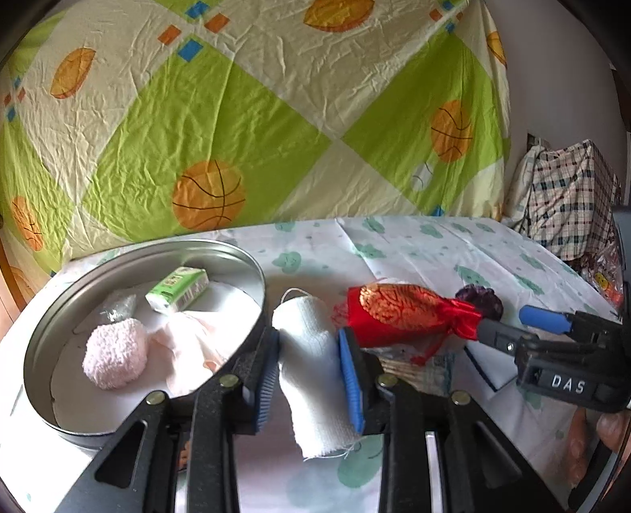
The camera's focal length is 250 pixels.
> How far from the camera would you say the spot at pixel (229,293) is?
~28 centimetres.
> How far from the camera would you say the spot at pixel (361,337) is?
~16 centimetres.
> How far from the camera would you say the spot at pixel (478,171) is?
~51 centimetres.
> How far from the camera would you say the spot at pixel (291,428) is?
~14 centimetres.
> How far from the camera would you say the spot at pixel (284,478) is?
~11 centimetres.
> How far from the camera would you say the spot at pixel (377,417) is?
~6 centimetres.
